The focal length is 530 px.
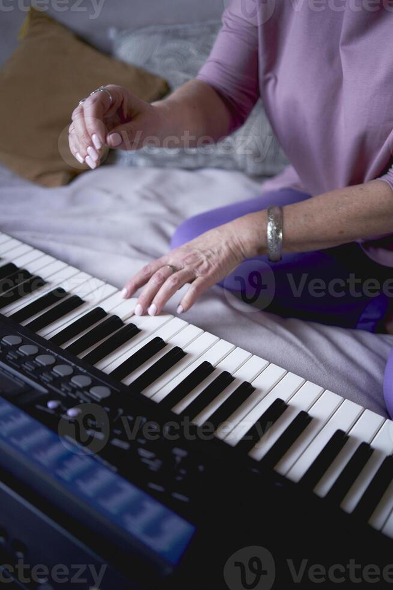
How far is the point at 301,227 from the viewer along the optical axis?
102cm

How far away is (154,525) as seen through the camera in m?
0.57

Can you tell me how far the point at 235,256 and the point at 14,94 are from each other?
1.05 metres

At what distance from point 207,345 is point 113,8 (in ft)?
4.81

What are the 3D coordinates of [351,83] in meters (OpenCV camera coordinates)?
(0.31, -0.42, 1.05)

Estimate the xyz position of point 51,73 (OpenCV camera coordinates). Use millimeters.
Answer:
(-458, -700, 1667)

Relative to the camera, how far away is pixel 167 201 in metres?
1.54

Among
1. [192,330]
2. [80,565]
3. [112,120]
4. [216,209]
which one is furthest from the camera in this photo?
[216,209]

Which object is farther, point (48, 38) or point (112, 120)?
point (48, 38)

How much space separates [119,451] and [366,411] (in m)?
0.37

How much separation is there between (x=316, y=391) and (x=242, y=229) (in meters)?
0.37

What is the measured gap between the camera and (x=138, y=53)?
1.73 metres

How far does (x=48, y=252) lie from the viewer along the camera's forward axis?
1.25 metres

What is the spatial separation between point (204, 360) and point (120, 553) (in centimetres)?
33

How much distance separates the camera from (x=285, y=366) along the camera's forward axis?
0.97m

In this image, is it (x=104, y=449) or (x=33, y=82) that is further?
(x=33, y=82)

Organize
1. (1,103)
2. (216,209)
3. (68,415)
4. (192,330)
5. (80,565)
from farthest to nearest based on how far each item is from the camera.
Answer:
(1,103), (216,209), (192,330), (68,415), (80,565)

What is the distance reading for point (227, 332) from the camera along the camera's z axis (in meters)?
1.02

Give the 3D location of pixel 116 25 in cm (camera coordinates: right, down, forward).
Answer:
(-28, -94, 183)

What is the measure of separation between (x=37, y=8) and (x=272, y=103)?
106cm

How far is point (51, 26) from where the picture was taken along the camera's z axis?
5.80 ft

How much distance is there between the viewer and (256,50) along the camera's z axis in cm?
122
